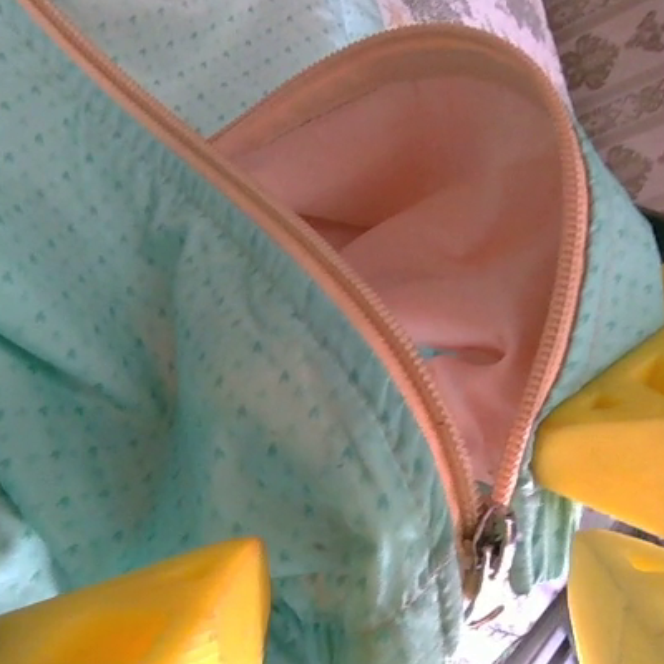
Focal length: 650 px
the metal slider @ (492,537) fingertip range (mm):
31
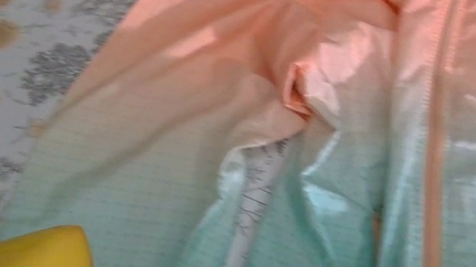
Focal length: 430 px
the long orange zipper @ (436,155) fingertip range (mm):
251
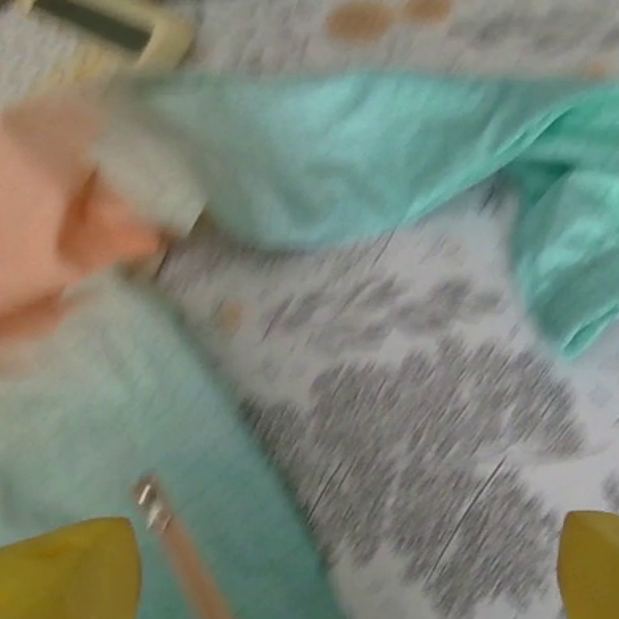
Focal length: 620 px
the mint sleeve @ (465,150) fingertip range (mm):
207
